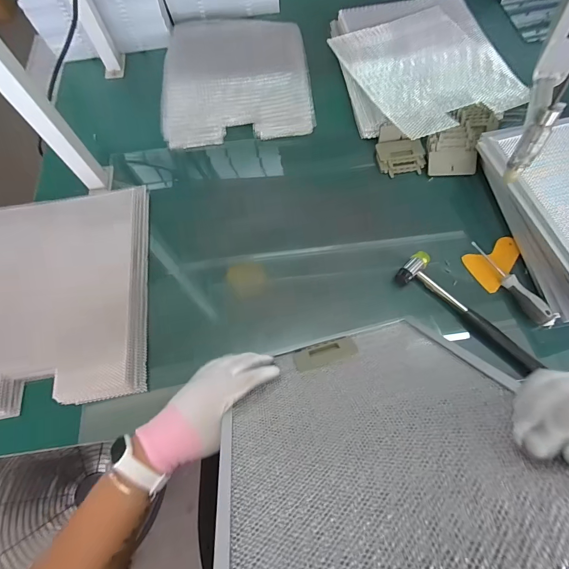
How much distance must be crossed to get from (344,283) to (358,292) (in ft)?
0.125

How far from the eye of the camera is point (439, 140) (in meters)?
0.577

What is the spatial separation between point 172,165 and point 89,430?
2.356 feet

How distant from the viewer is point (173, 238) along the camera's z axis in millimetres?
972

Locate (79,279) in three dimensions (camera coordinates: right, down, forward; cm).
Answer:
(-35.3, -1.0, 58.7)

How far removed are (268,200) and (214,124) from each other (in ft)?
1.238

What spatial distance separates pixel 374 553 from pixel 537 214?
1.564 feet

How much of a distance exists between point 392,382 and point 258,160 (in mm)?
1042

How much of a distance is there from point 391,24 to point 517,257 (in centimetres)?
54.9

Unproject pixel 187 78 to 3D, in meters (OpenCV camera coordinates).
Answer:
(-0.190, -0.405, 0.646)

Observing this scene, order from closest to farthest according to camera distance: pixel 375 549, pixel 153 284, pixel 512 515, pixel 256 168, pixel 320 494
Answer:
pixel 512 515, pixel 375 549, pixel 320 494, pixel 153 284, pixel 256 168

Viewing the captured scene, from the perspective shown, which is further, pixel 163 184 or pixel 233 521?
pixel 163 184

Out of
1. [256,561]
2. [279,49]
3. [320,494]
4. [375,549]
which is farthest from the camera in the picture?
[279,49]

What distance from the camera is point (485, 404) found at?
0.284 meters

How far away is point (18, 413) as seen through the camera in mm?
480

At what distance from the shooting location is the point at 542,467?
214 mm

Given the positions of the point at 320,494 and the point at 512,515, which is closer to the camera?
the point at 512,515

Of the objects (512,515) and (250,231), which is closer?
(512,515)

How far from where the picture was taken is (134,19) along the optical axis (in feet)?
2.240

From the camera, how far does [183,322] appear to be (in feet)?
3.367

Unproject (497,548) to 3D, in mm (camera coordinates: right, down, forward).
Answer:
(121, 149, 188)

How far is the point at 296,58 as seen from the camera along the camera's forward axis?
68.2cm

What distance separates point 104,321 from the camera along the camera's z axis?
61.1 centimetres
